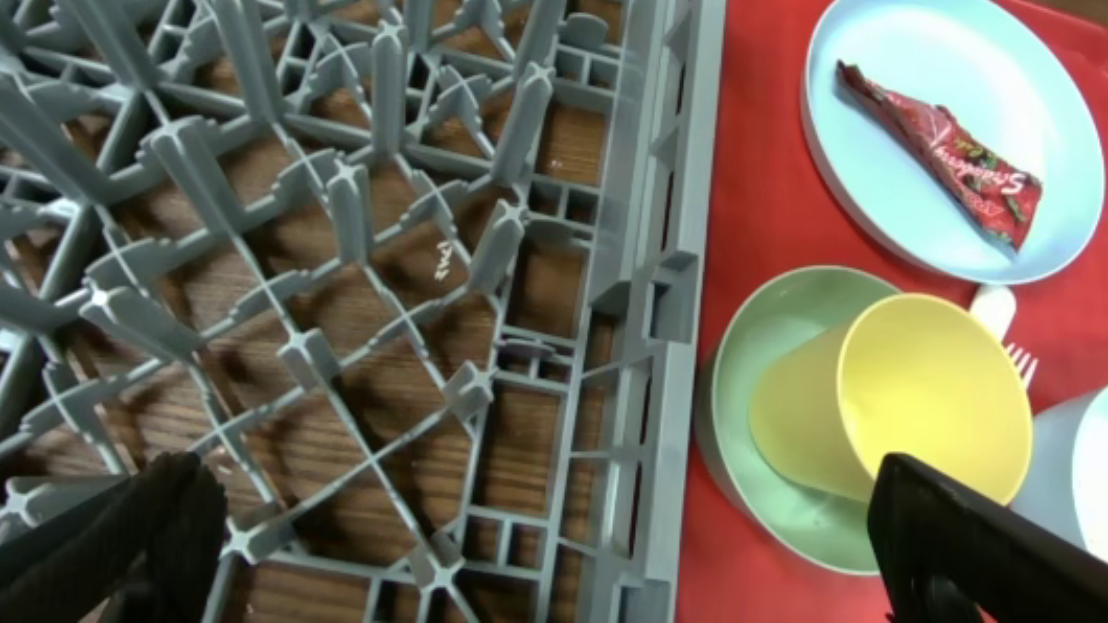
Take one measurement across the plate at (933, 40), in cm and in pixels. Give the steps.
Actual size ≈ 18.4 cm
Opposite edges: (827, 8), (1074, 255)
Size in the image = √((1074 − 827)² + (255 − 8)²) = 349 px
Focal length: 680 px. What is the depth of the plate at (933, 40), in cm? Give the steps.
Depth = focal length × actual size / size in the image = 680 × 18.4 / 349 = 35.9 cm
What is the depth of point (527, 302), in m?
0.300
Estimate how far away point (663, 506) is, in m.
0.187
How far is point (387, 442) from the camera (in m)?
0.269
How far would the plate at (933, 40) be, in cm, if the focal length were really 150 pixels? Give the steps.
Depth = focal length × actual size / size in the image = 150 × 18.4 / 349 = 7.9 cm
